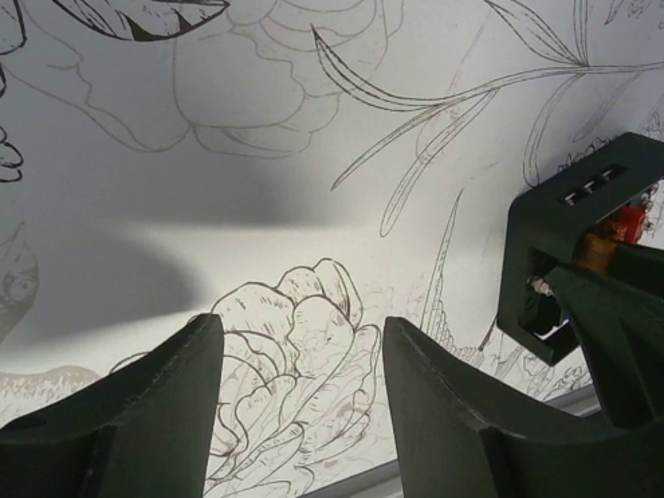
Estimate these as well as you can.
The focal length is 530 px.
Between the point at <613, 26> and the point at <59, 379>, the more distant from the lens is the point at <613, 26>.
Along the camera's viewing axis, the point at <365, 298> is 8 inches out.
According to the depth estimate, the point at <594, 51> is 8 inches from the camera.
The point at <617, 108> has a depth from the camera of 10 inches.
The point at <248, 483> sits 9 inches from the camera.
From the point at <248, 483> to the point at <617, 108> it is 9 inches.
